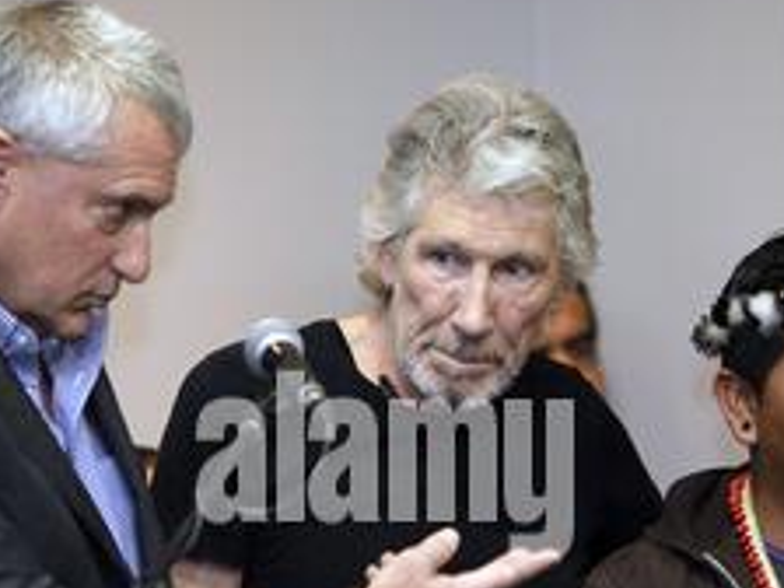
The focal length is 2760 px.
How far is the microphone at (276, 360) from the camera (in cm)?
284.4
